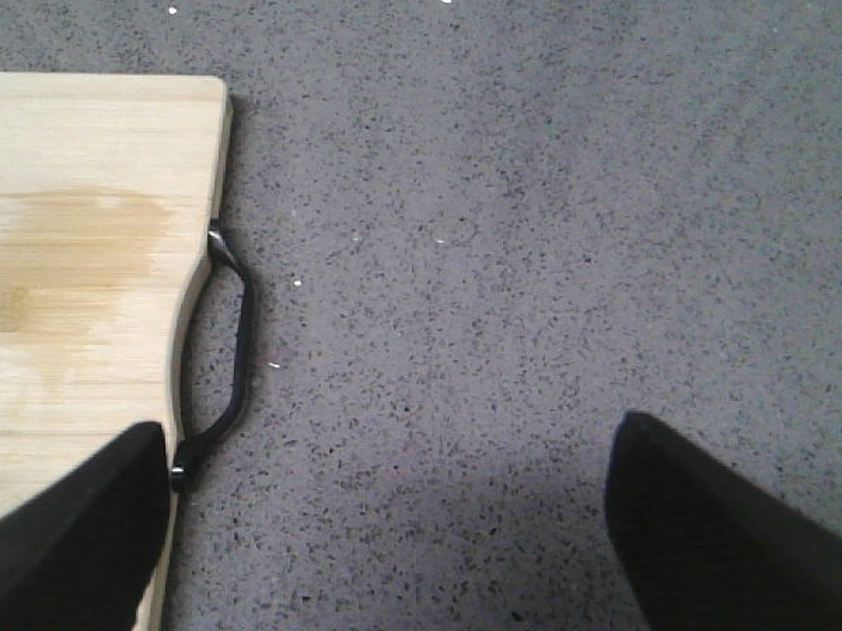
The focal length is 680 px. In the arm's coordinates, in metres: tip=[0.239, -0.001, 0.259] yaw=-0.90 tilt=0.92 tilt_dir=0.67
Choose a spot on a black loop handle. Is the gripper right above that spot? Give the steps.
Black loop handle: pixel (192, 449)
Where the gripper would land: (406, 591)
Error right in the picture ≈ -0.077 m
Error up in the picture ≈ 0.047 m
Picture right, in the arm's axes = (cos(yaw), sin(yaw)) = (cos(-0.90), sin(-0.90)) = (0.622, -0.783)
Picture up, in the arm's axes = (-sin(yaw), cos(yaw)) = (0.783, 0.622)
Move = error right × picture right + error up × picture up = -0.077 × (0.622, -0.783) + 0.047 × (0.783, 0.622) = (-0.011, 0.090) m
Goal = tip + move = (0.239, -0.001) + (-0.011, 0.090) = (0.228, 0.089) m
Distance to move = √((-0.011)² + 0.090²) = 0.091 m
Lined up (within 0.02 m)? 0.091 ≥ 0.02, so no
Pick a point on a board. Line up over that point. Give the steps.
Board: pixel (83, 178)
Where the gripper would land: (406, 591)
Error right in the picture ≈ -0.136 m
Error up in the picture ≈ 0.165 m
Picture right, in the arm's axes = (cos(yaw), sin(yaw)) = (cos(-0.90), sin(-0.90)) = (0.622, -0.783)
Picture up, in the arm's axes = (-sin(yaw), cos(yaw)) = (0.783, 0.622)
Move = error right × picture right + error up × picture up = -0.136 × (0.622, -0.783) + 0.165 × (0.783, 0.622) = (0.045, 0.209) m
Goal = tip + move = (0.239, -0.001) + (0.045, 0.209) = (0.284, 0.208) m
Distance to move = √(0.045² + 0.209²) = 0.214 m
Lined up before the move (within 0.02 m)? 0.214 ≥ 0.02, so no
